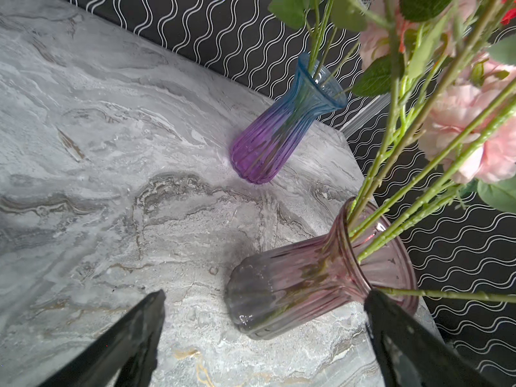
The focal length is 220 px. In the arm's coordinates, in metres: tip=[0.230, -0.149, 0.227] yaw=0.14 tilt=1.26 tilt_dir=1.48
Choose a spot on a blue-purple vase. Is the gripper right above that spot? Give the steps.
Blue-purple vase: pixel (285, 124)
Going straight down, the gripper lands at: (151, 350)
Offset right in the image ~ 0.085 m
Offset up in the image ~ 0.281 m
Image right, in the arm's axes = (cos(yaw), sin(yaw)) = (cos(0.14), sin(0.14)) = (0.990, 0.140)
Image up, in the arm's axes = (-sin(yaw), cos(yaw)) = (-0.140, 0.990)
Move = offset right * image right + offset up * image up = 0.085 * (0.990, 0.140) + 0.281 * (-0.140, 0.990) = (0.045, 0.290) m
Goal = tip + move = (0.230, -0.149) + (0.045, 0.290) = (0.275, 0.141) m
Length of the move = sqrt(0.045**2 + 0.290**2) = 0.293 m
Lined up (within 0.02 m)? 0.293 >= 0.02, so no
